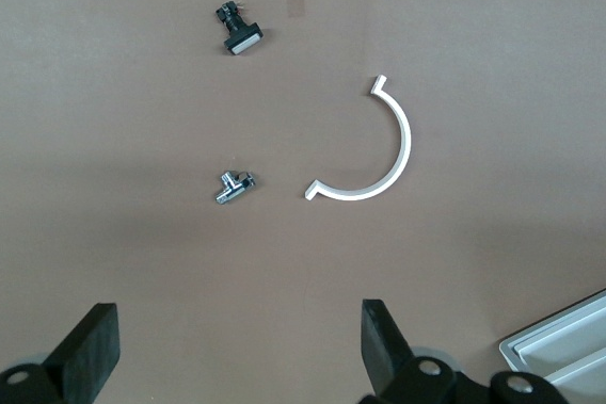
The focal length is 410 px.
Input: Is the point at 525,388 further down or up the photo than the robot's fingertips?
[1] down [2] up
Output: 1
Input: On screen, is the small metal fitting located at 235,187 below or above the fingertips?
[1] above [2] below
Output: 1
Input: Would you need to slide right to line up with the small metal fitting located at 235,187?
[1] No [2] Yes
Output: 1
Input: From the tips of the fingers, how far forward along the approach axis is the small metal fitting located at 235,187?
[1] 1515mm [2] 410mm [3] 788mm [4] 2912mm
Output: 2
